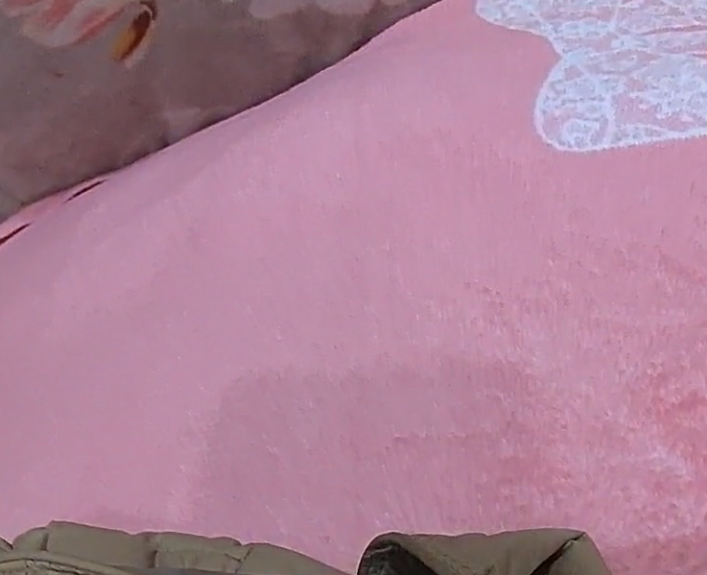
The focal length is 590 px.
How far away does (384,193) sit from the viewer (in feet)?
0.826

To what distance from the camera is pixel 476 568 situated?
98mm

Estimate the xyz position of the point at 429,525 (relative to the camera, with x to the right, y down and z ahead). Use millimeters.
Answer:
(17, 55, 130)

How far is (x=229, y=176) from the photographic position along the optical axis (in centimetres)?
32.7

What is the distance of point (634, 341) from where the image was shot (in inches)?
5.76

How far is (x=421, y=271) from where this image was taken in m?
0.205

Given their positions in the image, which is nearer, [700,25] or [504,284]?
[504,284]

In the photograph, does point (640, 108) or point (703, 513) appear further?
point (640, 108)

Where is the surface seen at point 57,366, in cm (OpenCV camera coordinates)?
(-16.2, 3.3, 29.2)

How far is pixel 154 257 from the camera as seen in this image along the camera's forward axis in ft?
1.024

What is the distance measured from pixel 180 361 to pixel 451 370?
11.9 cm

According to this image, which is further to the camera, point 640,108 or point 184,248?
point 184,248

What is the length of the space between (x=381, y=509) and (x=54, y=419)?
193 mm

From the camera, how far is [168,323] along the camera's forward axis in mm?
259

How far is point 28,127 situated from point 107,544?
41.9 cm

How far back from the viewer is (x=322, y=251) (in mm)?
240

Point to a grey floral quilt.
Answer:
(7,18)

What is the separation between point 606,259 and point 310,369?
0.330ft
